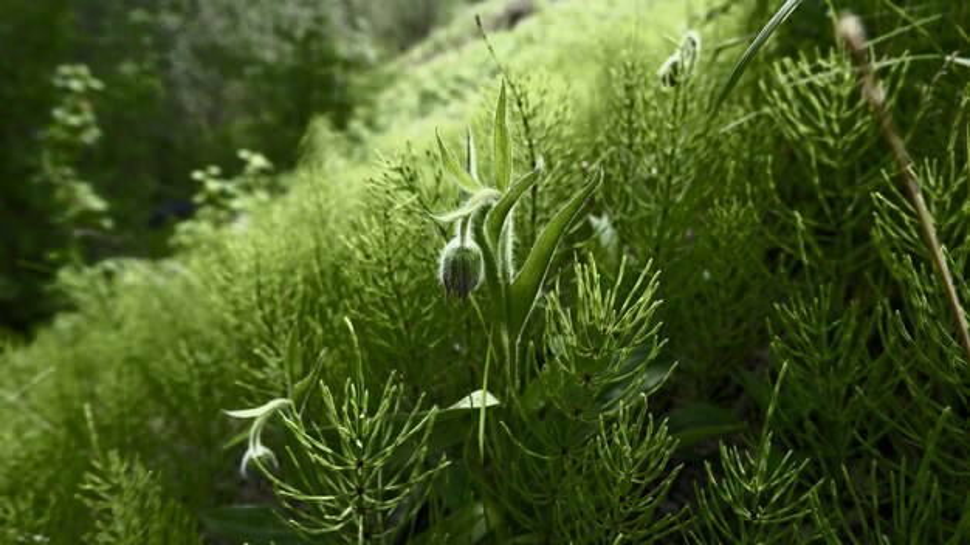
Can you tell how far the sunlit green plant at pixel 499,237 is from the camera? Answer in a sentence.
The depth of the sunlit green plant at pixel 499,237 is 55.8 centimetres.
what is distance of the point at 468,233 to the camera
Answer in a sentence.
The point at 468,233 appears at a camera distance of 53.8 centimetres.
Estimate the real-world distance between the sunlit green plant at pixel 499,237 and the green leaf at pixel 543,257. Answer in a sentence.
The distance of the sunlit green plant at pixel 499,237 from the green leaf at pixel 543,257 is about 2.7 centimetres.
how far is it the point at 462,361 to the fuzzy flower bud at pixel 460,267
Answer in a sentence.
A string stretched from the point at 462,361 to the fuzzy flower bud at pixel 460,267 would measure 17.2 centimetres.
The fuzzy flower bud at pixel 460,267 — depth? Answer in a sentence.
The distance between the lens and the fuzzy flower bud at pixel 460,267 is 53.0 centimetres.
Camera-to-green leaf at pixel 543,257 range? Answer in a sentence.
The range from the camera to the green leaf at pixel 543,257 is 54.5 centimetres.
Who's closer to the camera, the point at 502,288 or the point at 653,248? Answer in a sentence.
In the comparison between the point at 502,288 and the point at 653,248, the closer to the camera is the point at 502,288.
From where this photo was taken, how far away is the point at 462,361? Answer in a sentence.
The camera sees the point at 462,361 at a depth of 69.1 centimetres.
